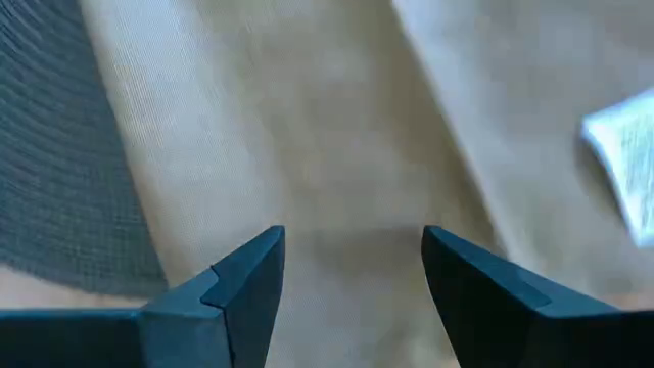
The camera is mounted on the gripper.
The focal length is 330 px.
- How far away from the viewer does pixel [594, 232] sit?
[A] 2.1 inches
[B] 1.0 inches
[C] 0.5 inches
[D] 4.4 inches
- [D] 4.4 inches
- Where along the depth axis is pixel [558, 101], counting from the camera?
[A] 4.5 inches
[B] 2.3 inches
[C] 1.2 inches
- [A] 4.5 inches
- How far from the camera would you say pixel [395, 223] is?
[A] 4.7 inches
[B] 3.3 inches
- [A] 4.7 inches
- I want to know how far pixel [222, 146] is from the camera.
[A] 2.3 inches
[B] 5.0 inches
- [B] 5.0 inches
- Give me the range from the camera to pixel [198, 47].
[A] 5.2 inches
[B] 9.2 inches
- [A] 5.2 inches
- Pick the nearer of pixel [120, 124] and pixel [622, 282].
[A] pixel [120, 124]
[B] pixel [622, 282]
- [B] pixel [622, 282]
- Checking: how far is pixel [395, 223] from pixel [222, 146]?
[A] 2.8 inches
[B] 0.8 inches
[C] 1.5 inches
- [A] 2.8 inches
